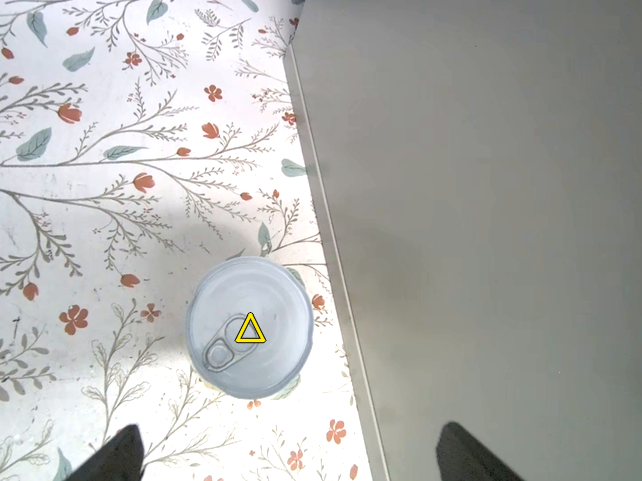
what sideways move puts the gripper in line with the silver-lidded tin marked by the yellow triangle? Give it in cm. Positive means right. -2.1
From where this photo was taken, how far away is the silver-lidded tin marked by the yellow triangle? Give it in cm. 17.1
